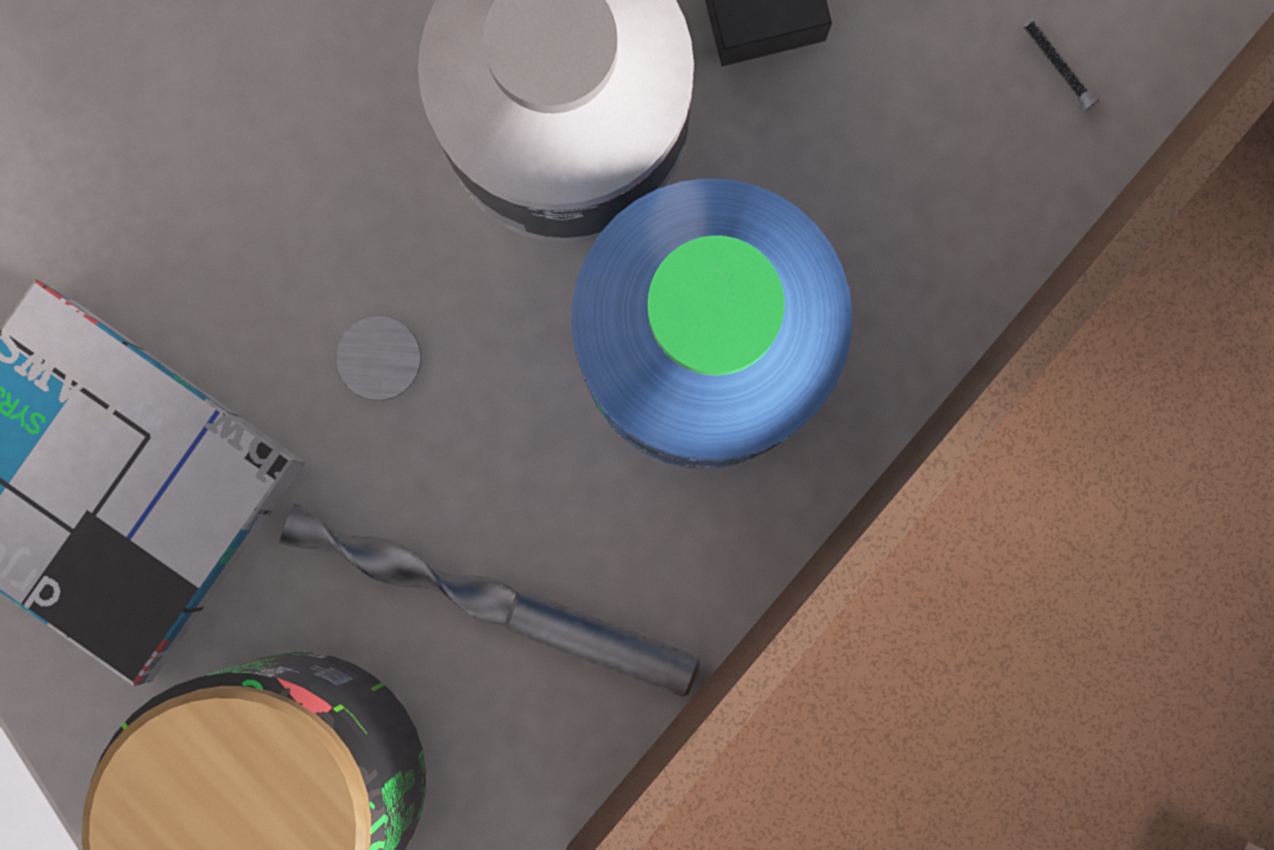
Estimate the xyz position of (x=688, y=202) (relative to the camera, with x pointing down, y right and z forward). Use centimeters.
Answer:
(-5.1, 1.2, 69.6)

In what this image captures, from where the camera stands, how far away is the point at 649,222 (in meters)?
0.695

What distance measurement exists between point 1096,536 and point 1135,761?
2.36 inches

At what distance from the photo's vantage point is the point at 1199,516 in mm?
797

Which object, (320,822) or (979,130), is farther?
(979,130)

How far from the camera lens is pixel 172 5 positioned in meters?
0.806

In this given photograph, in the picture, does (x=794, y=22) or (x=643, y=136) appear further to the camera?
(x=794, y=22)

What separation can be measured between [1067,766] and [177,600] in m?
0.236

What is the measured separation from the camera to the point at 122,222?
31.65 inches

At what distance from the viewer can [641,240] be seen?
27.23 inches

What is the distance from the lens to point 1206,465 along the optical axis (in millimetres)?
798

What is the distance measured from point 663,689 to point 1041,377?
129mm

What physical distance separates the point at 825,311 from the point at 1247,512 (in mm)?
164

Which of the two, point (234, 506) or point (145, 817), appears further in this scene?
point (234, 506)

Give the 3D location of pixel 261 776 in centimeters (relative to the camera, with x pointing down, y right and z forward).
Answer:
(7.6, -8.1, 64.9)

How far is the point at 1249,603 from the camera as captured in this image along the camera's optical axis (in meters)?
0.796

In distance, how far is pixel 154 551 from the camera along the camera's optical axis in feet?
2.529
